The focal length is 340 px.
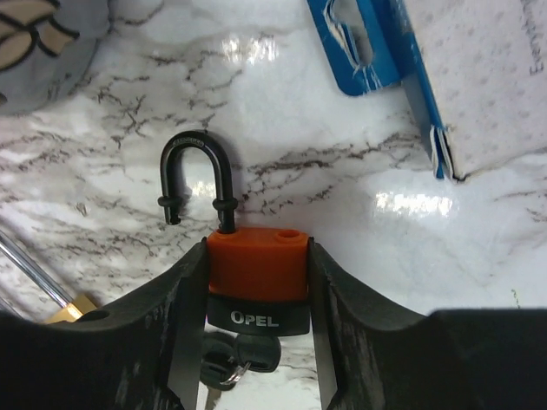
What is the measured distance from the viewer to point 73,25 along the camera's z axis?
0.104 metres

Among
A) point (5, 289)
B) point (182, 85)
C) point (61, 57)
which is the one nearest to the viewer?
point (61, 57)

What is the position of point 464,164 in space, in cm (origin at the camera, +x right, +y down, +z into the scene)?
(5.4, -1.2, 9.6)

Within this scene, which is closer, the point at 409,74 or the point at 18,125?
the point at 409,74

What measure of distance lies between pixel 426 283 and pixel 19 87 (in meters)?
0.166

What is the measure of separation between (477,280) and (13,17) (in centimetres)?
18.0

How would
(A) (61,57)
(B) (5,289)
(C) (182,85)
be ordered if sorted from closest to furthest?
(A) (61,57) → (C) (182,85) → (B) (5,289)

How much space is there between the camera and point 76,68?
12.6 cm

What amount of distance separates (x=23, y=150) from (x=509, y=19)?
0.626 feet

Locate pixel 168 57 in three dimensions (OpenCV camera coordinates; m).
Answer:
(-0.041, -0.057, 0.131)

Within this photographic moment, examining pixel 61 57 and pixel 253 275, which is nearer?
pixel 61 57

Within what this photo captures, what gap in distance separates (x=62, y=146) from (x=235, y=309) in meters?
0.107

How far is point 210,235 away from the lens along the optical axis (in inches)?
5.60

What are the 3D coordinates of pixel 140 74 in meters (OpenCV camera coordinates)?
(-0.053, -0.052, 0.135)

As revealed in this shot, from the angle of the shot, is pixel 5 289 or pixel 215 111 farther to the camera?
pixel 5 289

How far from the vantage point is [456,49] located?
0.284ft

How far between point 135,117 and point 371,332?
12.9 centimetres

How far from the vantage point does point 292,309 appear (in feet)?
0.451

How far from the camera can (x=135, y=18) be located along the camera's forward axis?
0.128 m

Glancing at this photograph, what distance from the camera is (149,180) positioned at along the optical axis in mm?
152

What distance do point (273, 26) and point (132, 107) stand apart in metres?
0.066

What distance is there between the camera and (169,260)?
167 mm

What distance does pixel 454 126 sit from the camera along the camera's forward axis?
0.304 feet
